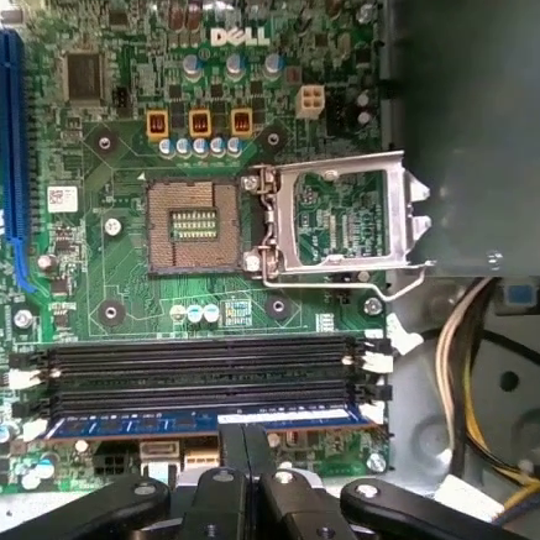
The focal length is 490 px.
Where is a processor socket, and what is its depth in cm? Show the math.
Pixel: (197, 225)
Edges: (192, 182), (196, 272)
Apparent size = √((196 − 192)² + (272 − 182)²) = 90 px
Physical size ≈ 4.0 cm
Distance = focal length × physical size / apparent size = 490 × 4.0 / 90 = 21.8 cm
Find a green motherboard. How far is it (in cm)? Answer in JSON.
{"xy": [121, 274], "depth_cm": 21.7}
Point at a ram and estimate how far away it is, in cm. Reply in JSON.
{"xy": [134, 425], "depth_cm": 20.1}
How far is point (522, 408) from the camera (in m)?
0.237
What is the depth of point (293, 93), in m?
0.216
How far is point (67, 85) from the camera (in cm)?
21.4
